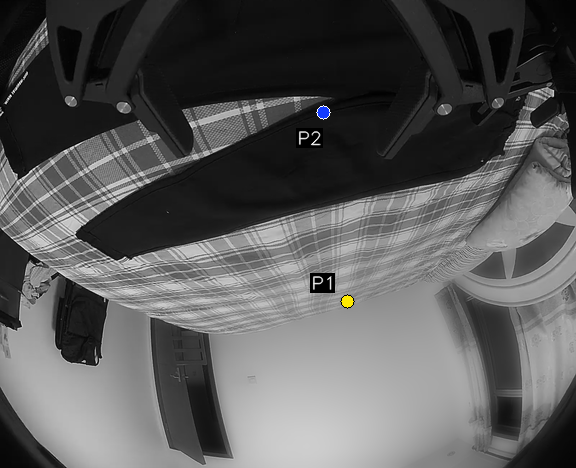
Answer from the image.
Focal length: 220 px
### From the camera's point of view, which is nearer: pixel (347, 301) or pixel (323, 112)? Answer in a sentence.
Pixel (323, 112) is closest.

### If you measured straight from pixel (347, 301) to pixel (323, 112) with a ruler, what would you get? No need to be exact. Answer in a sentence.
My estimate is 1124 millimetres.

